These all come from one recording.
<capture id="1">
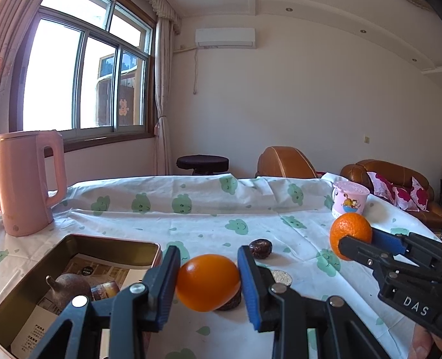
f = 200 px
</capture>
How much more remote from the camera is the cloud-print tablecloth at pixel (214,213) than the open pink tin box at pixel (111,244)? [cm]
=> 20.3 cm
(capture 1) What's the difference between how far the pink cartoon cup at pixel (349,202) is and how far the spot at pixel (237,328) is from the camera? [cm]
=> 24.0 cm
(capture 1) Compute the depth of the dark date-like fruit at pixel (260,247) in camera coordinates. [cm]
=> 27.1 cm
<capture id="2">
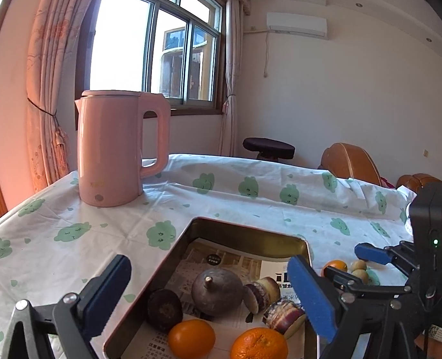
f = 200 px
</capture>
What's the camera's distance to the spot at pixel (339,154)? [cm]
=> 143.5 cm
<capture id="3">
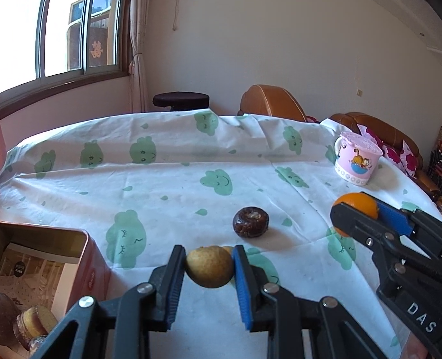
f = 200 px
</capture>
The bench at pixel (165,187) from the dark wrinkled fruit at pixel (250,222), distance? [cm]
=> 12.2 cm
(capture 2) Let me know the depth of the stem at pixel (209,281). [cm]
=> 13.9 cm
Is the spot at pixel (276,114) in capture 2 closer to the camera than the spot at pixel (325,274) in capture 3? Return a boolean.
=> false
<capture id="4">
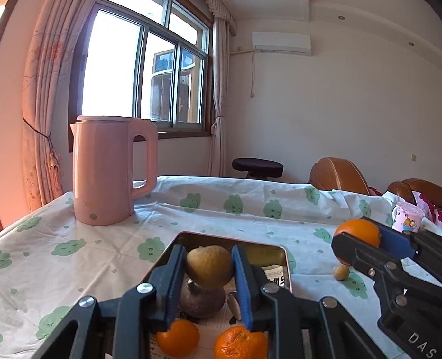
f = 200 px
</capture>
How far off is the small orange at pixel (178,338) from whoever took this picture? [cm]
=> 11.9 cm
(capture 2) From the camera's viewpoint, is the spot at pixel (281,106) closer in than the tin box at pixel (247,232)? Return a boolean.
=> false
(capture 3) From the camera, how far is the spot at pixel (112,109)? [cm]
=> 167.2 cm
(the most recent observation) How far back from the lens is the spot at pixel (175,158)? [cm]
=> 181.5 cm
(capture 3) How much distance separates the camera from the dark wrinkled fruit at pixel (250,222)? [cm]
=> 18.6 cm
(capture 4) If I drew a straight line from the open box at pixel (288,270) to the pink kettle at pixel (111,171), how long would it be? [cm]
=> 33.9 cm
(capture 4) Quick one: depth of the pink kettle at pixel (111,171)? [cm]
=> 33.4 cm
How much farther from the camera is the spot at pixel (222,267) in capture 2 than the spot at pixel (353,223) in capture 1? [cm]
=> 7.9 cm
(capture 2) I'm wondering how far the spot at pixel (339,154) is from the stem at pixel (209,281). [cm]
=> 166.9 cm
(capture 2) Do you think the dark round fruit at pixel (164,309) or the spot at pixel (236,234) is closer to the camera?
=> the dark round fruit at pixel (164,309)
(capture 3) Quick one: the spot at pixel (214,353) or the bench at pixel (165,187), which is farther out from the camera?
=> the bench at pixel (165,187)
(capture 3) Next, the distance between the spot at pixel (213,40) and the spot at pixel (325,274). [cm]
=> 246.5 cm
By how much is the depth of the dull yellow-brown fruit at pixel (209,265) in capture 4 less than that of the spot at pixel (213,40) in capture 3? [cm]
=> 180.3 cm
